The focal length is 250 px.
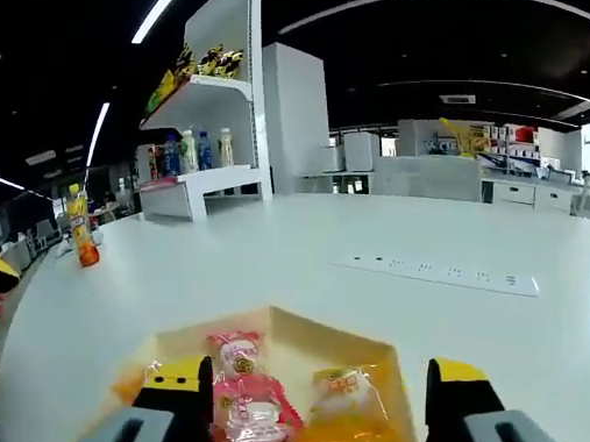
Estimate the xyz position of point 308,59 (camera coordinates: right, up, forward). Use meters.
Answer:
(0.139, 2.340, 2.988)

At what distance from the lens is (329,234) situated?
49.7 centimetres

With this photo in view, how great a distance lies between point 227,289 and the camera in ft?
1.033

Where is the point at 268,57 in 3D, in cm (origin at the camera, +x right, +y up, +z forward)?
(-38.7, 208.5, 260.6)

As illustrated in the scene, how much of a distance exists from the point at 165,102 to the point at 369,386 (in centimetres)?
116.4

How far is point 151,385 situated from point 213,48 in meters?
1.101

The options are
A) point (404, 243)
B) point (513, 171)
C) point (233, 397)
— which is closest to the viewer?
point (233, 397)

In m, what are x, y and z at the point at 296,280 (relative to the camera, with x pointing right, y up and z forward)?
(0.001, -0.079, 0.317)

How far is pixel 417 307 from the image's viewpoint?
221mm

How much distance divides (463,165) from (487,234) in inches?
18.79

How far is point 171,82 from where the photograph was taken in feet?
2.978

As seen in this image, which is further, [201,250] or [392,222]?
[392,222]

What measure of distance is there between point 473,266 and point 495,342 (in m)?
0.162

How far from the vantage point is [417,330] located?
186 millimetres

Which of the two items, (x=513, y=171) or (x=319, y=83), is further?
(x=513, y=171)

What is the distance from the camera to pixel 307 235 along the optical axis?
0.506m

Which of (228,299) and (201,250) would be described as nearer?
(228,299)

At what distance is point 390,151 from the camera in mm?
6168

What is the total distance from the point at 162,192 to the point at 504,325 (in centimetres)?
112.5

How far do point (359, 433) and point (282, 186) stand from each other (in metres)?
2.840

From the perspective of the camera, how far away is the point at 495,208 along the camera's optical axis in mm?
588

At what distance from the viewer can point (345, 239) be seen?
46.0 cm

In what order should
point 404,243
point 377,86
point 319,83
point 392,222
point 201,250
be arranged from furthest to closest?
1. point 377,86
2. point 319,83
3. point 392,222
4. point 201,250
5. point 404,243
